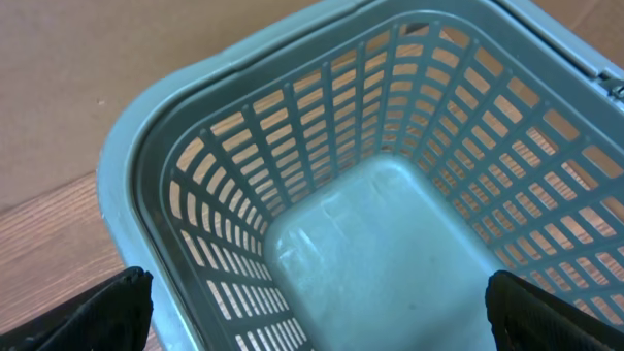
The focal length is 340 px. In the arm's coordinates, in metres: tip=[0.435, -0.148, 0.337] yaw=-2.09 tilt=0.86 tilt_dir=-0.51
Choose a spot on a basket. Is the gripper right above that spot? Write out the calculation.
Basket: at (134, 156)
Where the gripper would land: (328, 308)
Error right in the picture ≈ -0.100 m
Error up in the picture ≈ 0.067 m
Picture right, in the arm's axes = (cos(yaw), sin(yaw)) = (cos(-2.09), sin(-2.09)) = (-0.496, -0.868)
Picture up, in the arm's axes = (-sin(yaw), cos(yaw)) = (0.868, -0.496)
Move = error right × picture right + error up × picture up = -0.100 × (-0.496, -0.868) + 0.067 × (0.868, -0.496) = (0.108, 0.054) m
Target = tip + move = (0.435, -0.148) + (0.108, 0.054) = (0.543, -0.094) m
Length of the move = √(0.108² + 0.054²) = 0.121 m
Lined up (within 0.02 m)? 0.121 ≥ 0.02, so no
